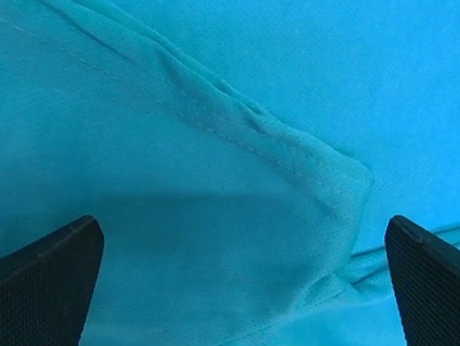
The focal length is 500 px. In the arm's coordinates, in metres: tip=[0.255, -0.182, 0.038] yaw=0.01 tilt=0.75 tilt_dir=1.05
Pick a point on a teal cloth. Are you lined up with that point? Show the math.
Teal cloth: at (442, 53)
Going straight down, the gripper lands at: (213, 206)
Offset right in the image ≈ 0.094 m
Offset up in the image ≈ 0.048 m
Image right, in the arm's axes = (cos(yaw), sin(yaw)) = (cos(0.01), sin(0.01)) = (1.000, 0.010)
Image up, in the arm's axes = (-sin(yaw), cos(yaw)) = (-0.010, 1.000)
Move = offset right * image right + offset up * image up = 0.094 * (1.000, 0.010) + 0.048 * (-0.010, 1.000) = (0.094, 0.049) m
Goal = tip + move = (0.255, -0.182) + (0.094, 0.049) = (0.349, -0.133) m
Length of the move = sqrt(0.094^2 + 0.049^2) = 0.106 m
Lined up (within 0.02 m)? 0.106 >= 0.02, so no
